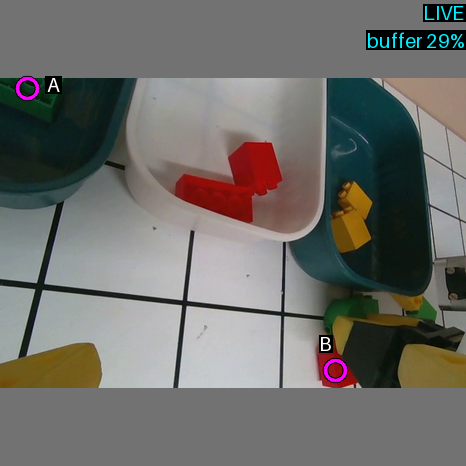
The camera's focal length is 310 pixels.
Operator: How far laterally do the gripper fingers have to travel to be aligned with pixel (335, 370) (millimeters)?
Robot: 83 mm right
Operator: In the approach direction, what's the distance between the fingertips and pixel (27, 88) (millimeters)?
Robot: 152 mm
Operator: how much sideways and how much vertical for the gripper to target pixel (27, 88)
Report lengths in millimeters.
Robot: 143 mm left; 78 mm up
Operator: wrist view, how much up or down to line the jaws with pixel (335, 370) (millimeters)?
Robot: 157 mm down
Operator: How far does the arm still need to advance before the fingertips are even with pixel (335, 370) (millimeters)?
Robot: 135 mm
